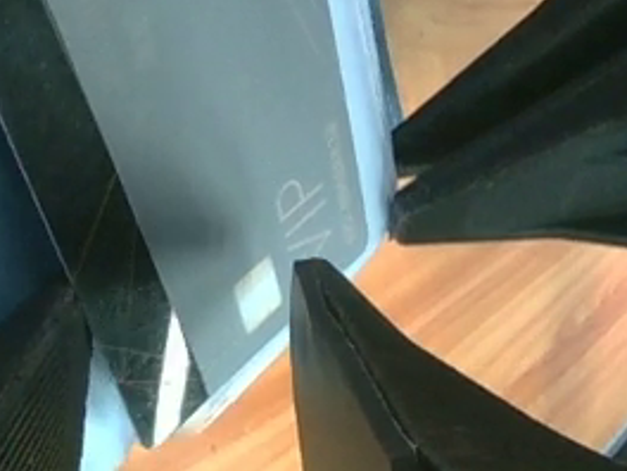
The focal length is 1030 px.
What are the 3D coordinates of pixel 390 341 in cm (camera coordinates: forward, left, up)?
(11.3, -0.8, -1.1)

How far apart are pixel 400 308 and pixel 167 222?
4.52 inches

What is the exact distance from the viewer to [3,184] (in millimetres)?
127

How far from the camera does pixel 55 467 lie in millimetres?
122

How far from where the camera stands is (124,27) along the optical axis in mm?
126

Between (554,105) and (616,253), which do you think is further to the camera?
(616,253)

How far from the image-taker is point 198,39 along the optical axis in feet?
0.446

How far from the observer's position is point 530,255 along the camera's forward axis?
31.0 centimetres

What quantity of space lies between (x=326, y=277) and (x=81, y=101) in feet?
0.130

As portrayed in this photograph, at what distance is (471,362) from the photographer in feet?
0.955

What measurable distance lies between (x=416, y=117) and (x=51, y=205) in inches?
3.10

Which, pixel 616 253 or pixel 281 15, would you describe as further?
pixel 616 253

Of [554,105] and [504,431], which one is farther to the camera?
[554,105]

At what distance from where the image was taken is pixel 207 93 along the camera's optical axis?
14.0 cm

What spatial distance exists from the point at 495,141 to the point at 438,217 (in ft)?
0.054

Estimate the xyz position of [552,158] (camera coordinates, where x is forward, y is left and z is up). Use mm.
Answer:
(164, -36, 12)

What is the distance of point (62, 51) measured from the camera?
12.0 centimetres
